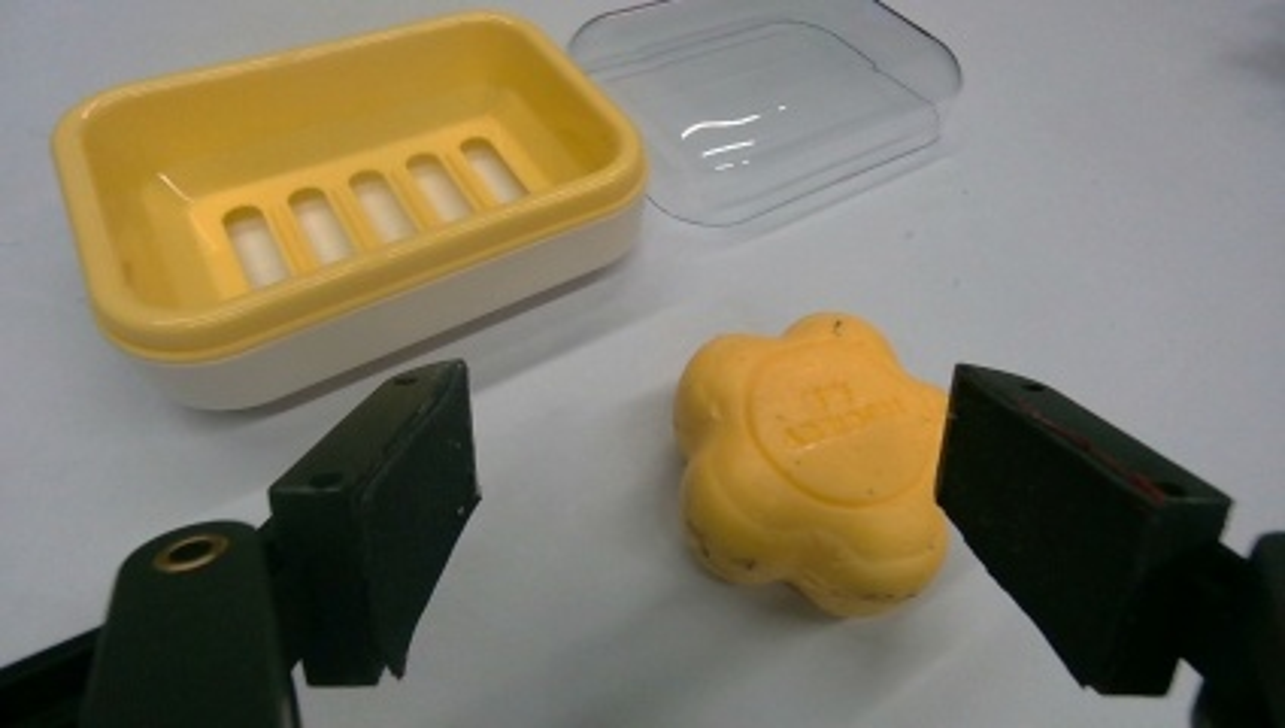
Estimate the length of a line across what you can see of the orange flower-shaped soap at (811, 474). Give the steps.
True size ≈ 6.0 cm
Edge pixels: (808, 317), (814, 605)
Size in the image = √((814 - 808)² + (605 - 317)²) = 288 px
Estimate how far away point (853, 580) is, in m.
0.119
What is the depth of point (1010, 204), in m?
0.228
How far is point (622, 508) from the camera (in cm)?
15.1
